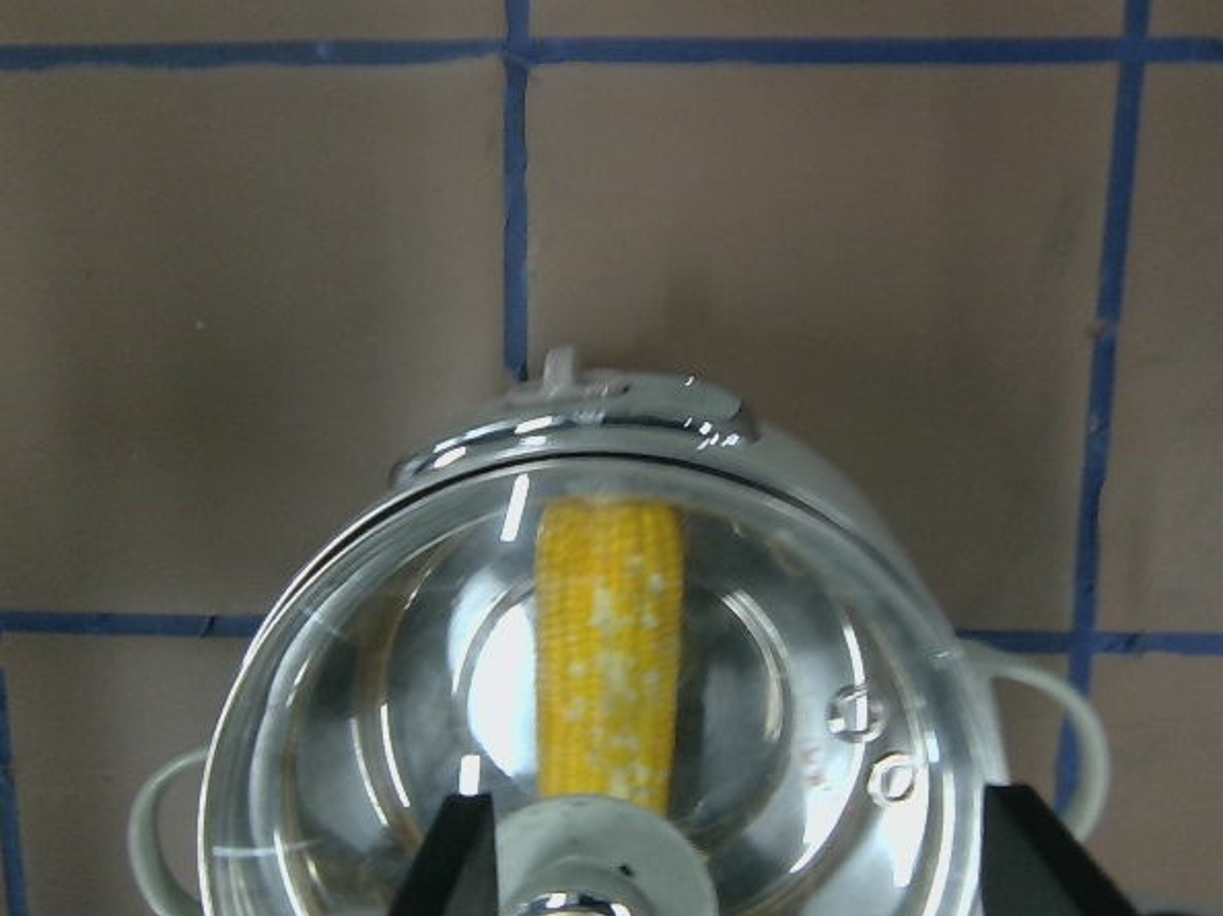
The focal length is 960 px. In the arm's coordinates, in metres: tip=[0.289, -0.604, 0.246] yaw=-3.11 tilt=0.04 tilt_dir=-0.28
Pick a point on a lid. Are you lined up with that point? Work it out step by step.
Lid: pixel (655, 632)
Where the gripper would land: (718, 577)
Error right in the image ≈ -0.021 m
Error up in the image ≈ -0.010 m
Image right, in the arm's axes = (cos(yaw), sin(yaw)) = (cos(-3.11), sin(-3.11)) = (-1.000, -0.032)
Image up, in the arm's axes = (-sin(yaw), cos(yaw)) = (0.032, -1.000)
Move = error right · image right + error up · image up = -0.021 · (-1.000, -0.032) + (-0.010) · (0.032, -1.000) = (0.021, 0.011) m
Target = tip + move = (0.289, -0.604) + (0.021, 0.011) = (0.310, -0.593) m
Length of the move = √(0.021² + 0.011²) = 0.024 m
Lined up (within 0.02 m)? 0.024 ≥ 0.02, so no
